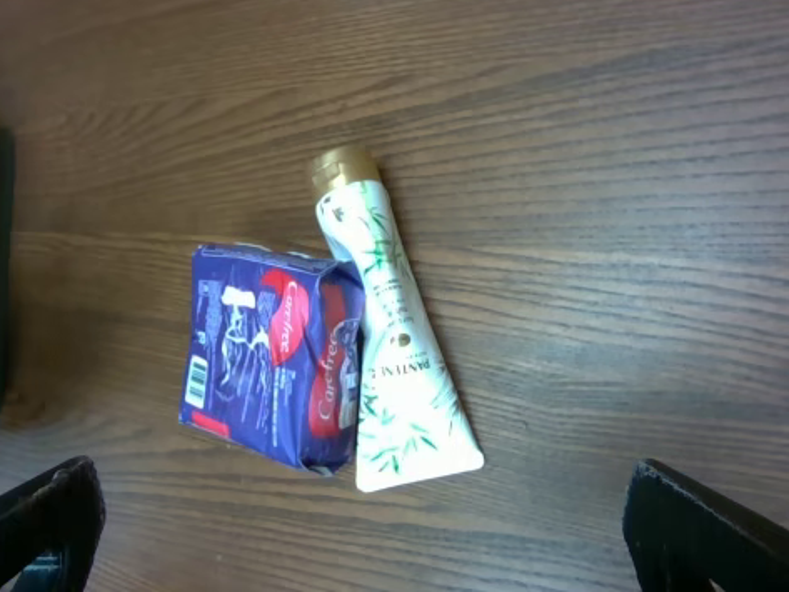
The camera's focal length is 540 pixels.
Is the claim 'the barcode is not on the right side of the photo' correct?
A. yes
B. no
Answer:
A
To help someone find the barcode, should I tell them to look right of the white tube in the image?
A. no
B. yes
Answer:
A
